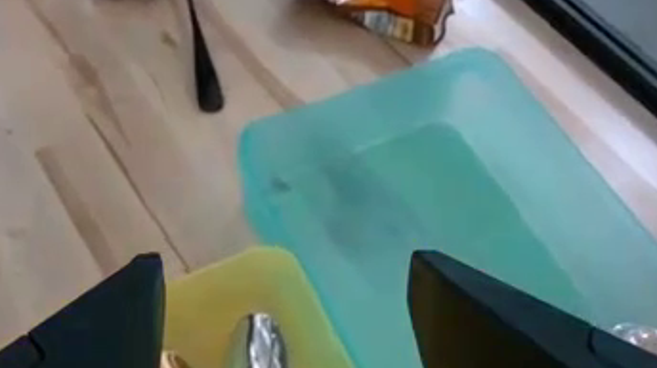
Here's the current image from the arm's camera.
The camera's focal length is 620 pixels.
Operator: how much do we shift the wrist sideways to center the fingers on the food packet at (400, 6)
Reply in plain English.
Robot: Estimate: 10.8 centimeters right.
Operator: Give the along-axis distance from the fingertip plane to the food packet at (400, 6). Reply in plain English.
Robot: About 38.9 centimeters.
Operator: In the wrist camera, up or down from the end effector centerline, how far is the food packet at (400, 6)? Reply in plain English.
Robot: Move 1.4 centimeters up.
